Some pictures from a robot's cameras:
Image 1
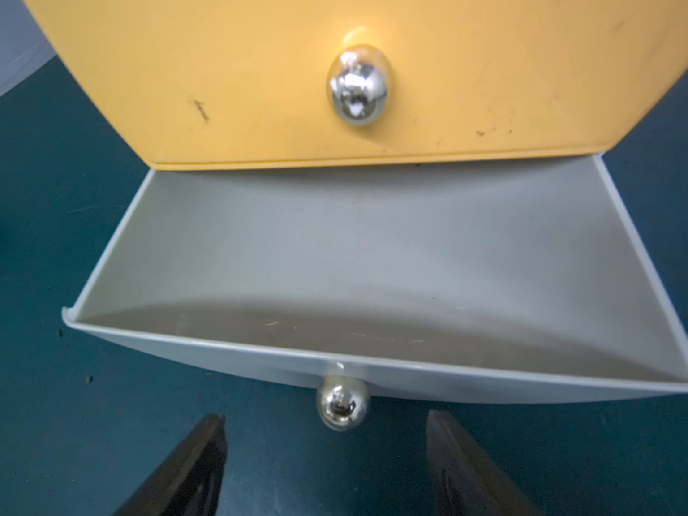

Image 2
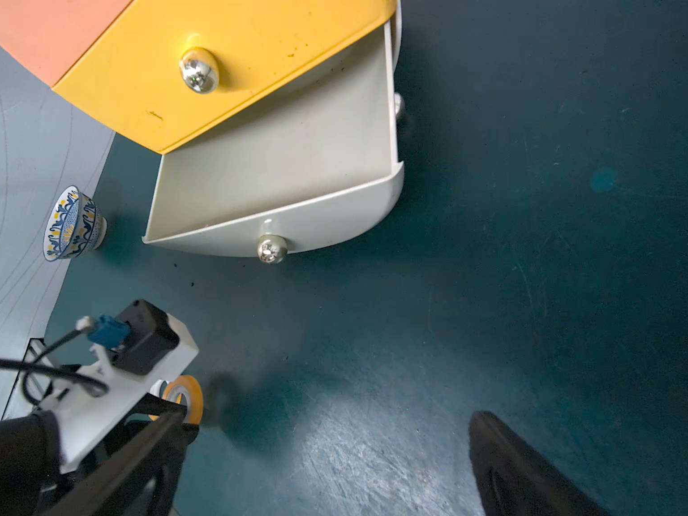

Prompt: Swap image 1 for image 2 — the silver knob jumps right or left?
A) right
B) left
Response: B) left

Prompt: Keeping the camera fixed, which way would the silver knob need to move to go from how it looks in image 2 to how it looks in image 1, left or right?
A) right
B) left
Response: A) right

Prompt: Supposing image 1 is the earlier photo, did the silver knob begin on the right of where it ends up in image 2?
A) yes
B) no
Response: A) yes

